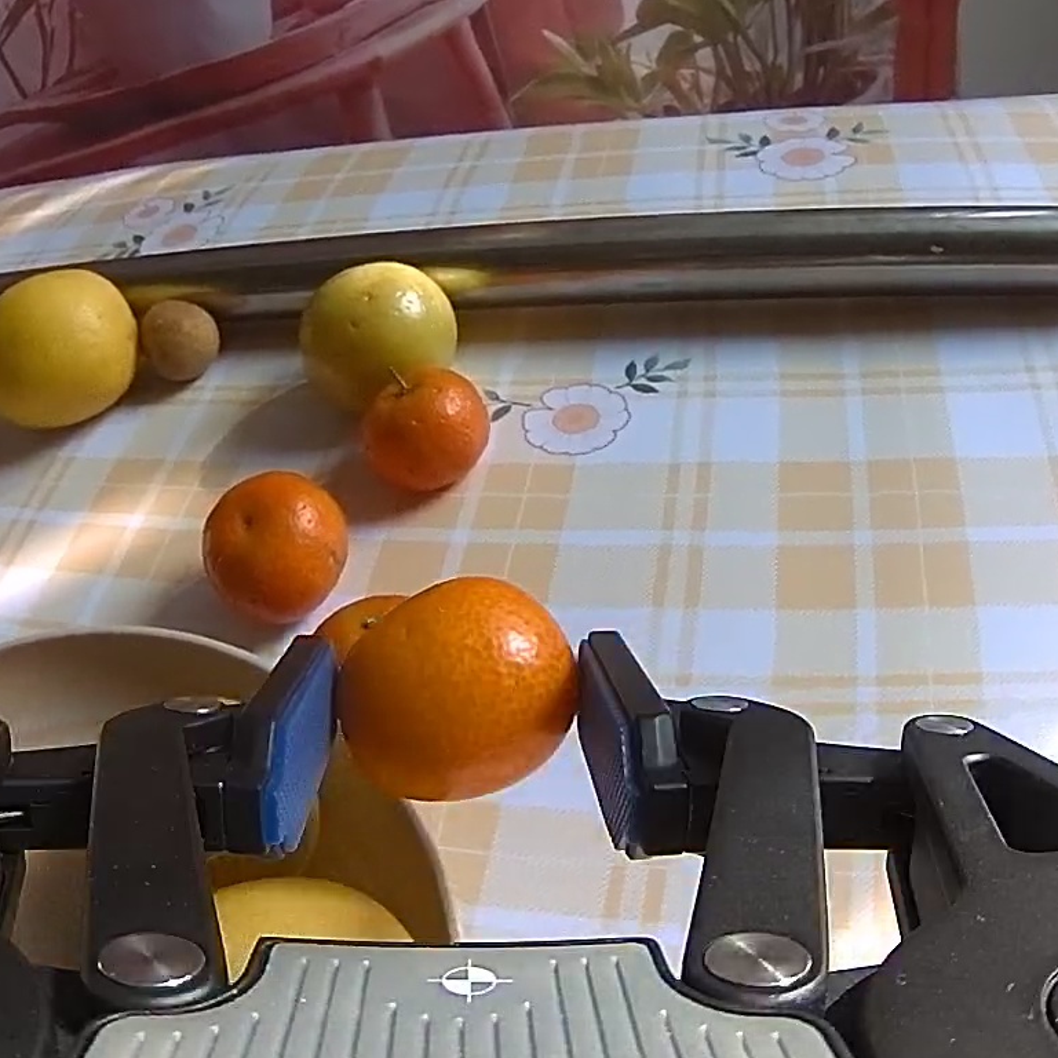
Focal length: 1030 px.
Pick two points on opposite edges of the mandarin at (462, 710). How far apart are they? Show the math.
Real size: about 3.0 cm
Endpoints: (433, 584), (482, 795)
Size in the image = sqrt((482 - 433)^2 + (795 - 584)^2) = 217 px
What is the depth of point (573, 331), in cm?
32.7
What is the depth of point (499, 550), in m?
0.268
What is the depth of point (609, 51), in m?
0.794
